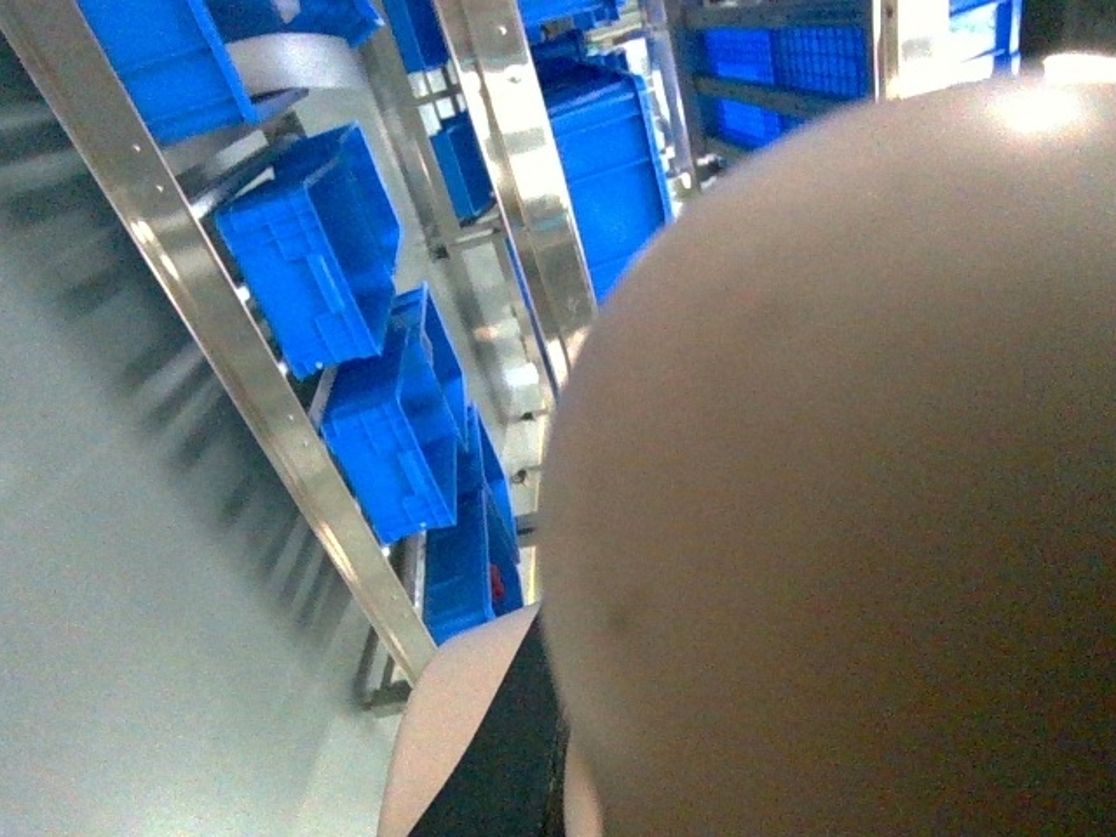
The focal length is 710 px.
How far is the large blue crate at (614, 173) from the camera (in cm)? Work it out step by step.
Real span ≈ 13.6 cm
Endpoints: (568, 185), (660, 162)
Span in the image = sqrt((660 - 568)^2 + (185 - 162)^2) = 95 px
Depth = focal length * real span / span in the image = 710 * 13.6 / 95 = 101.6 cm
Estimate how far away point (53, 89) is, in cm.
92.9
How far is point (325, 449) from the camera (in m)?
1.318
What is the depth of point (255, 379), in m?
1.192
